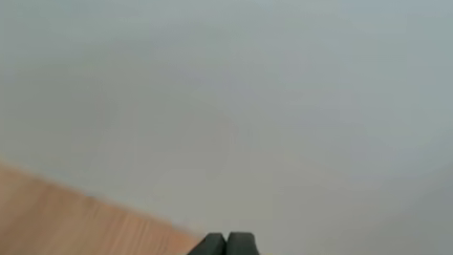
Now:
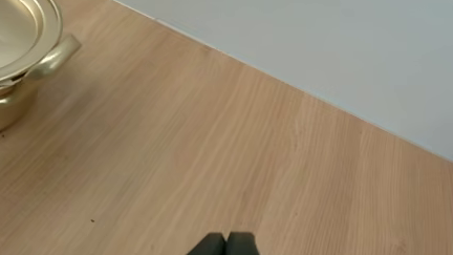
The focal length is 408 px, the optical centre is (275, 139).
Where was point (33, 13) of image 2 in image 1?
out of view
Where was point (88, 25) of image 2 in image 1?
out of view
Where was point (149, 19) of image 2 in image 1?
[30, 175]
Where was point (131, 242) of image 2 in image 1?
out of view
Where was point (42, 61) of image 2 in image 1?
out of view
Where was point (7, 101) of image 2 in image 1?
out of view
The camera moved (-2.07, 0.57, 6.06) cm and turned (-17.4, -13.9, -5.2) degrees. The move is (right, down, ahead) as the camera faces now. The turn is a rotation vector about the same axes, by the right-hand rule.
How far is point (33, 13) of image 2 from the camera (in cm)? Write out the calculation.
In image 1: out of view, so can't triangulate
Depth by eye ≈ 32.7 cm
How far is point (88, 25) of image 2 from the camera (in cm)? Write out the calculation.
In image 1: out of view, so can't triangulate
Depth by eye ≈ 44.5 cm
